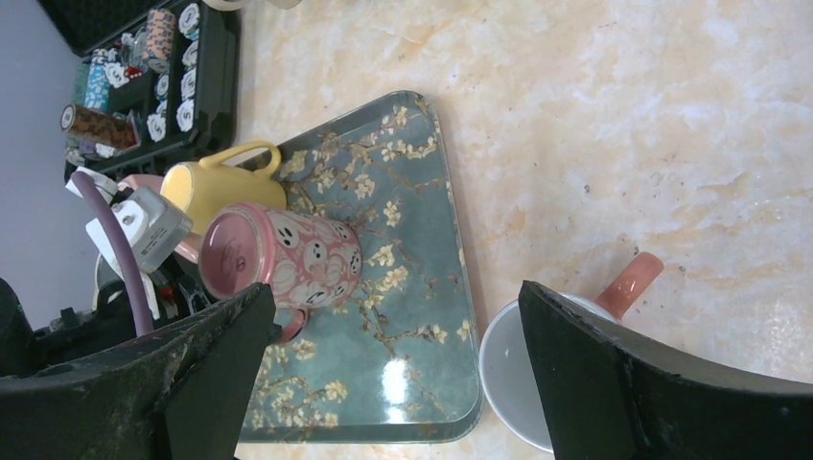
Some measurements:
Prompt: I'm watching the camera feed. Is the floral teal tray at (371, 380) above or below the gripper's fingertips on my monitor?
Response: below

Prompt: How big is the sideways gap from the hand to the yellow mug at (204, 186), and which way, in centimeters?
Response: left 18.3 cm

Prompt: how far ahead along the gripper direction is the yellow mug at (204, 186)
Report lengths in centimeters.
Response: 20.0 cm

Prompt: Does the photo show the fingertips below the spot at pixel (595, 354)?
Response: no

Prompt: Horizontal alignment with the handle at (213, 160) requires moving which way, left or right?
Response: left

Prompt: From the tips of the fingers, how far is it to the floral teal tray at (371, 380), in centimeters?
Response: 25.9 cm

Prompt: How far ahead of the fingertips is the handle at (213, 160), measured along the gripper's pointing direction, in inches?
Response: 9.0 in

